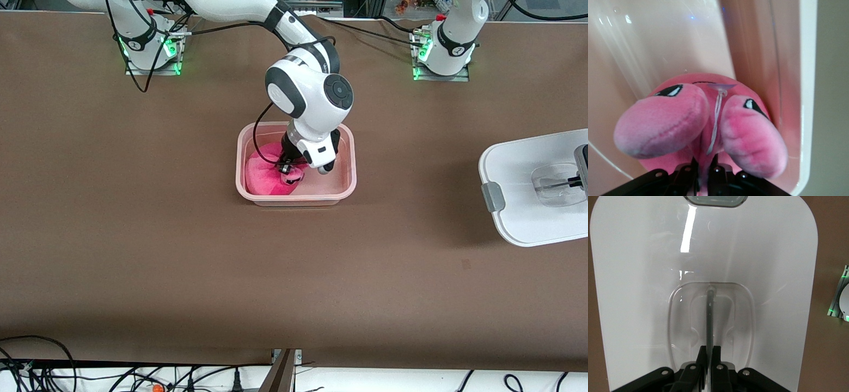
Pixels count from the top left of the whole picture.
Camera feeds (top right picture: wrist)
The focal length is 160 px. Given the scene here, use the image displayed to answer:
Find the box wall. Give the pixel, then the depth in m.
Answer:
(666, 47), 0.233 m

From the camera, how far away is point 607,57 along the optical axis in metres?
0.23

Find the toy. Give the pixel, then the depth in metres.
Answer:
(663, 118), 0.098 metres

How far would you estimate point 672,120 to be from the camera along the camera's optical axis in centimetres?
9.9

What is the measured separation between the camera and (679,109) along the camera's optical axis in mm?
104

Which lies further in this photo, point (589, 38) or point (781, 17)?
point (589, 38)

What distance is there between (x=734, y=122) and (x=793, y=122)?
0.09 meters

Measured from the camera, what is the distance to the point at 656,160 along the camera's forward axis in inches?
5.90

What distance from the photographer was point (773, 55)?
0.18 m

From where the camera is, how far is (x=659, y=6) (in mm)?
210

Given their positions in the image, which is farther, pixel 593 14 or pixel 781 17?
pixel 593 14

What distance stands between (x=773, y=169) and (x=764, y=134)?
2.1 cm

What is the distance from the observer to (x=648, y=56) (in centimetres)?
23.5

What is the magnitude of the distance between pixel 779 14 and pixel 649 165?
0.597 feet

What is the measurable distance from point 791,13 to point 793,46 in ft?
0.08

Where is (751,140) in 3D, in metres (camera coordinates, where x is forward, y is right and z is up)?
(0.099, 0.020, -0.026)

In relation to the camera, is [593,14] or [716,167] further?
[593,14]

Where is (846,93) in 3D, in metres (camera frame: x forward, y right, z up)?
(0.314, 0.249, 0.009)

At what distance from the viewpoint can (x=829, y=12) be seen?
239mm
